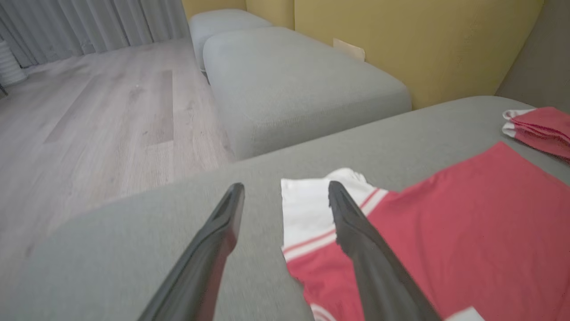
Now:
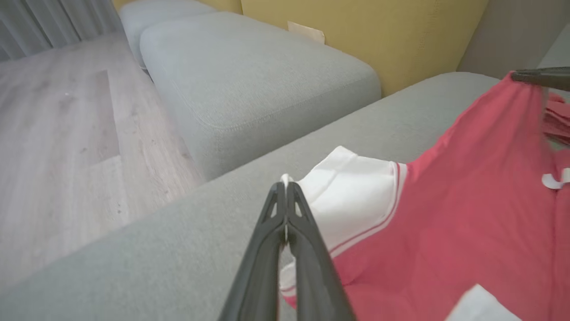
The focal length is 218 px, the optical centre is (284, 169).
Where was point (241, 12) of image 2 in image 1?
[293, 28]
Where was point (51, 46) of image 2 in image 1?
[129, 44]
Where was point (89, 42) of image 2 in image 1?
[160, 44]
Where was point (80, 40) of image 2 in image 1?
[153, 41]
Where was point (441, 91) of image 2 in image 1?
[463, 110]
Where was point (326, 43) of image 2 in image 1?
[365, 60]
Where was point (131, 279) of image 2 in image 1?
[178, 211]
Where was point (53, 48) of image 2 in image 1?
[130, 46]
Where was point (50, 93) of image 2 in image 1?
[124, 84]
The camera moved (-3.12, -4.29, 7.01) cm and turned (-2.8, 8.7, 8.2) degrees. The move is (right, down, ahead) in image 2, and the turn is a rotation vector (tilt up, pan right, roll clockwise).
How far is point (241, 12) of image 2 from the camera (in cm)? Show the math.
Same point in image 1: (293, 28)
Lens distortion: small
Without the rotation = (293, 28) rotated by (2.8, -8.7, -8.2) degrees = (238, 13)
Parallax in x = 238 - 241 = -3 px, too small to triangulate
Depth by eye: about 128.0 cm
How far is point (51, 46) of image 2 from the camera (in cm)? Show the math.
Same point in image 1: (129, 44)
Lens distortion: too large to triangulate
Depth by eye: about 229.5 cm
